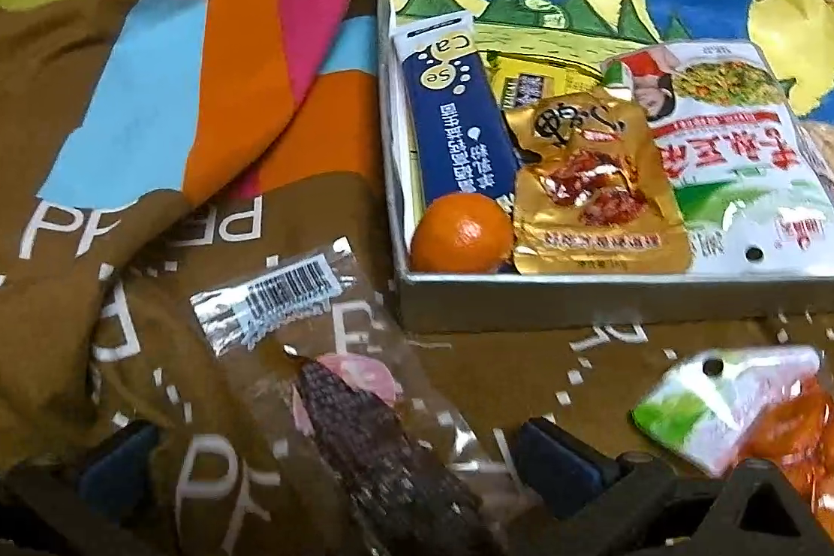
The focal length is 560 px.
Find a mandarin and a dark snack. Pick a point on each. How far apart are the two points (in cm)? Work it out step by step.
Mandarin: pixel (461, 233), depth ≈ 15.9 cm
Dark snack: pixel (381, 463), depth ≈ 12.5 cm
Difference across the image ≈ 6.2 cm
Depth difference = 15.9 − 12.5 = 3.4 cm
Straight-line distance = √(difference across the image² + depth difference²) = √(6.2² + 3.4²) = 7.1 cm
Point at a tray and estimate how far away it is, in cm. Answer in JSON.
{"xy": [637, 298], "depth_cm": 15.8}
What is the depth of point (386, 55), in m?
0.227
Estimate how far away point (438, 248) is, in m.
0.159
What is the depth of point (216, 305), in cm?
15.7
